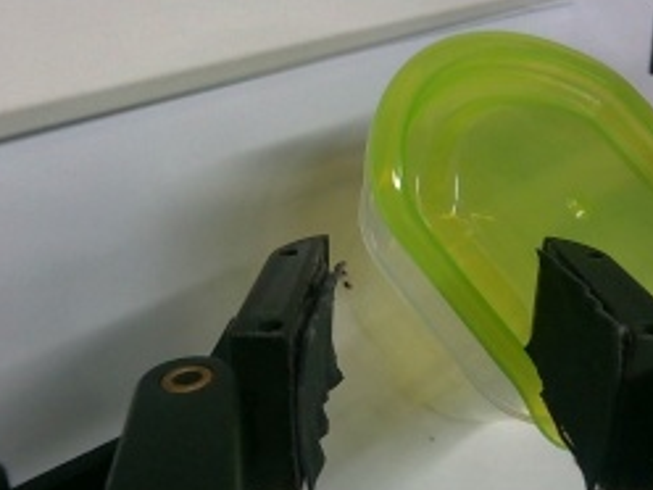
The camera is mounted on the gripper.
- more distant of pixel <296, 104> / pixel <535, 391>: pixel <296, 104>
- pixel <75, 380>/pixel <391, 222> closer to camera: pixel <391, 222>
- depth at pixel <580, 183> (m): 0.14
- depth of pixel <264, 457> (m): 0.08
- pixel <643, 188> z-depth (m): 0.15
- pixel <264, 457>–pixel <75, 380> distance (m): 0.07
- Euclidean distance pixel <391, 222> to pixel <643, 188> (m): 0.09
